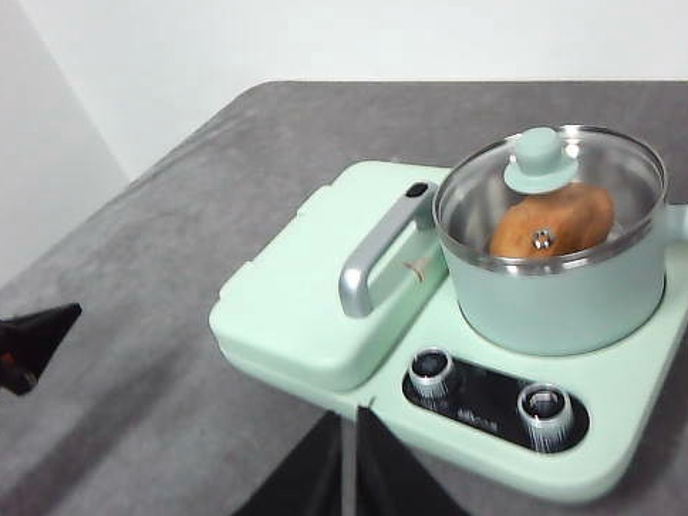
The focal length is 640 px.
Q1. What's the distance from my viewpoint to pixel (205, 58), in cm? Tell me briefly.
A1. Pixel (205, 58) lies at roughly 124.0 cm from the camera.

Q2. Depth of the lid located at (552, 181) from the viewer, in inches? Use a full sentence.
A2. The lid located at (552, 181) has a depth from the camera of 16.8 in.

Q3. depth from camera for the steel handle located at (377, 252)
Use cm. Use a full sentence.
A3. Seen from the camera, the steel handle located at (377, 252) lies at a depth of 49.4 cm.

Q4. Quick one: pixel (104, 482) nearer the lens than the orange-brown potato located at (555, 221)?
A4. no

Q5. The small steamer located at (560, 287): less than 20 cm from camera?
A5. no

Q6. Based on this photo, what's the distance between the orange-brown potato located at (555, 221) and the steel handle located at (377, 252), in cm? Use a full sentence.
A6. The orange-brown potato located at (555, 221) and the steel handle located at (377, 252) are 13.3 cm apart.

